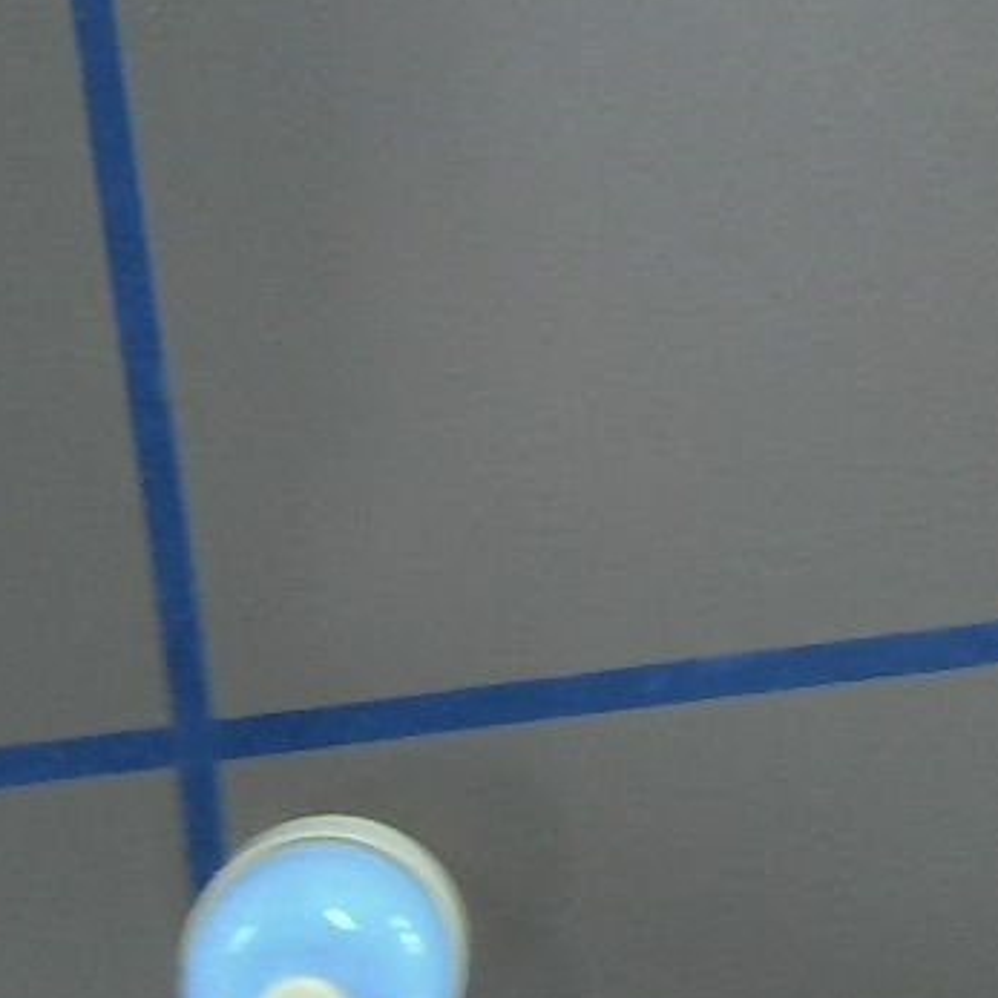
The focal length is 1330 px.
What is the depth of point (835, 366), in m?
0.30
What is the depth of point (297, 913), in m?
0.28
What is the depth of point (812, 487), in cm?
30.4
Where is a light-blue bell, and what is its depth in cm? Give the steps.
Position in the image: (323, 947)
Edge pixels: (179, 967), (467, 967)
Apparent size = 467 - 179 = 288 px
True size: about 6.3 cm
Distance from the camera = focal length * true size / apparent size = 1330 * 6.3 / 288 = 29.1 cm
